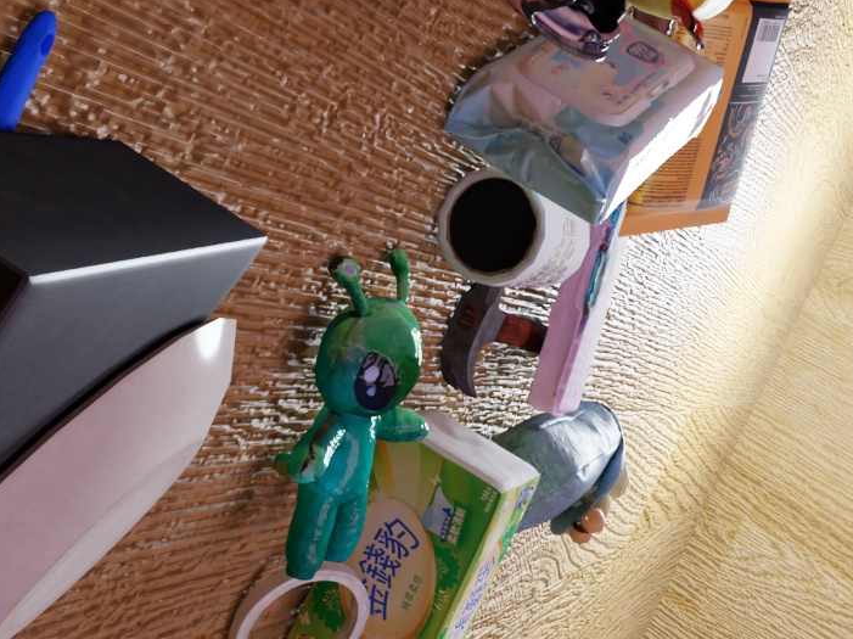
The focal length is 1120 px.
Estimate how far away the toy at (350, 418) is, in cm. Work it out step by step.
Edges: (398, 247), (306, 580)
Actual size: about 20.1 cm
Size in pixels = sqrt((398 - 306)^2 + (580 - 247)^2) = 345 px
Depth = focal length * actual size / size in pixels = 1120 * 20.1 / 345 = 65.3 cm
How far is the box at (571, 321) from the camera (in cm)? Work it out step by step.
Edges: (622, 202), (562, 414)
Actual size: about 19.1 cm
Size in pixels = sqrt((622 - 562)^2 + (414 - 202)^2) = 220 px
Depth = focal length * actual size / size in pixels = 1120 * 19.1 / 220 = 97.2 cm
